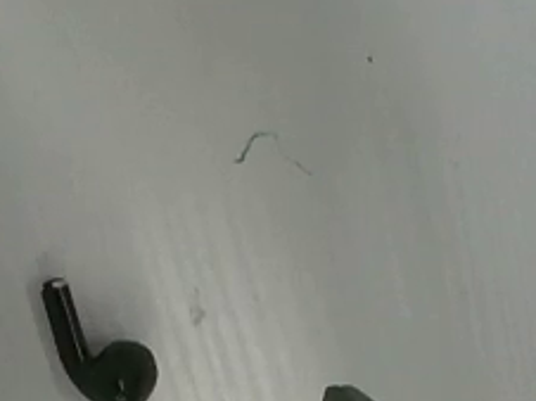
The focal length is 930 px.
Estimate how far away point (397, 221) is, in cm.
21.3
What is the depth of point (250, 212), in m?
0.20
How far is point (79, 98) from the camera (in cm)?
19.5
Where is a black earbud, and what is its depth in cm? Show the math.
Pixel: (119, 378)
Edges: (48, 317), (147, 398)
Span in pixels = √((147 - 48)² + (398 - 317)²) = 128 px
Real span ≈ 2.7 cm
Depth = focal length × real span / span in pixels = 930 × 2.7 / 128 = 19.6 cm
